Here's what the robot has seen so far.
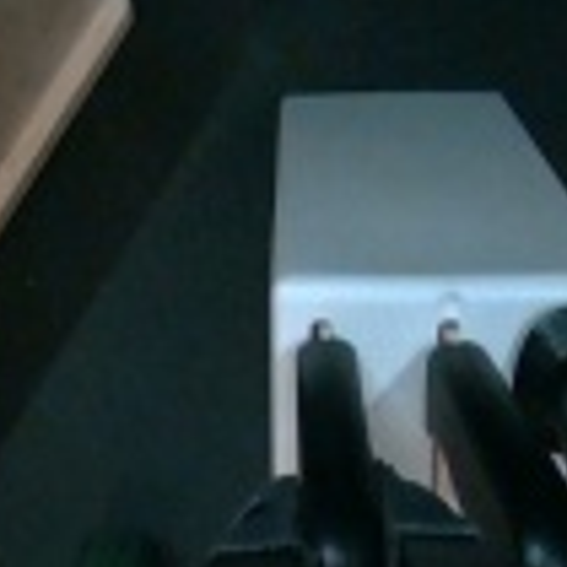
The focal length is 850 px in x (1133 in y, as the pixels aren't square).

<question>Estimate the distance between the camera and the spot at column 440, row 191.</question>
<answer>The camera is 208 mm from the spot at column 440, row 191.</answer>
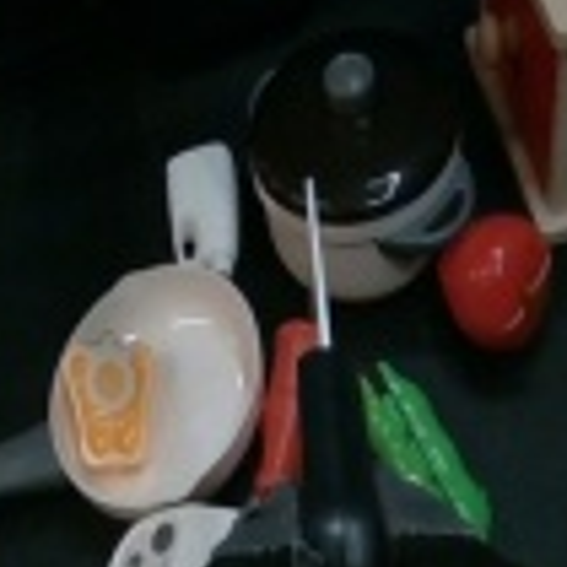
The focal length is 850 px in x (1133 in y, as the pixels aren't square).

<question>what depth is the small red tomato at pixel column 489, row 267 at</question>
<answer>Maybe 434 mm.</answer>
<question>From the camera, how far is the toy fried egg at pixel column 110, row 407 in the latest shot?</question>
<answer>Roughly 453 mm.</answer>
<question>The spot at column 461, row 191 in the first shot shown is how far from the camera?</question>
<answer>Somewhere near 208 mm.</answer>
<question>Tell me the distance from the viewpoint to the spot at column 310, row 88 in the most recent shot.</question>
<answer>The spot at column 310, row 88 in the most recent shot sits about 477 mm away.</answer>
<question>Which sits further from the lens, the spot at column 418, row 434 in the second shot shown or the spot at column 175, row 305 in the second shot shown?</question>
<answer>The spot at column 175, row 305 in the second shot shown lies farther out.</answer>
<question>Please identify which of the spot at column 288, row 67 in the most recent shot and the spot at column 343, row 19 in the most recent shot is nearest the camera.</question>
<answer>The spot at column 288, row 67 in the most recent shot, it seems.</answer>
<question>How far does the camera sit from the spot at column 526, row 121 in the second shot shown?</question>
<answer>It's 500 mm away.</answer>
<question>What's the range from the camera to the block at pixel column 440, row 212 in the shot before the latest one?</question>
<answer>Looks like 194 mm.</answer>
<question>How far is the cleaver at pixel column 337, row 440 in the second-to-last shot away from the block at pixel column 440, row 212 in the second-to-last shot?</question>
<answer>The distance is about 73 mm.</answer>
